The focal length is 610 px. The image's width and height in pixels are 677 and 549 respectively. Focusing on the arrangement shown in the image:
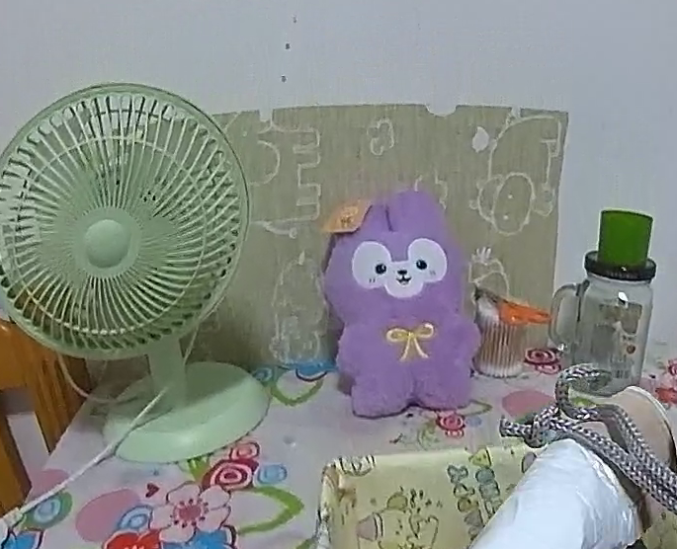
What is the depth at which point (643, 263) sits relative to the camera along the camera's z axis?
53.5 cm

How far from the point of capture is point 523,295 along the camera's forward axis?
0.683 meters

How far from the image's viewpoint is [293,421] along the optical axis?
574mm

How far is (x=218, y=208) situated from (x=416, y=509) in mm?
265

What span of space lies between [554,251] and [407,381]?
0.822 feet

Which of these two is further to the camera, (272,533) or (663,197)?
(663,197)

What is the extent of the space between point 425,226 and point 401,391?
0.557 ft

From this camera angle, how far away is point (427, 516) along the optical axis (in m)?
0.331

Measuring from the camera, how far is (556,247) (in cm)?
66.7

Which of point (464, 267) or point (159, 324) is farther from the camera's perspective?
point (464, 267)

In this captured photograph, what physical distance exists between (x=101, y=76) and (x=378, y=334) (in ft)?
1.363

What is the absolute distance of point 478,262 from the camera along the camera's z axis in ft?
2.206

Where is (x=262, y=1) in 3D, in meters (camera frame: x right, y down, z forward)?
(-0.094, -0.288, 0.593)

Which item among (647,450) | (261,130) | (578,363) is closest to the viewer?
(647,450)

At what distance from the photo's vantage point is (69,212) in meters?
0.415

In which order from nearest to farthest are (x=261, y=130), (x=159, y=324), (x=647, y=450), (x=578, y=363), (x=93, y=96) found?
(x=647, y=450)
(x=93, y=96)
(x=159, y=324)
(x=578, y=363)
(x=261, y=130)

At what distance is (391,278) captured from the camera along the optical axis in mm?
574

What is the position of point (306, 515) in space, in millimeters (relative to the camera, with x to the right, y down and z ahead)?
(-29, 178, 432)

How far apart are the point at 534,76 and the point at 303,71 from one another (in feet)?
0.790

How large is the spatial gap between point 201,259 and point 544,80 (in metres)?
0.407

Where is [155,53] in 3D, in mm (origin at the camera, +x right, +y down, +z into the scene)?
(-204, -241, 605)

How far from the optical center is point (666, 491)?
11.5 centimetres
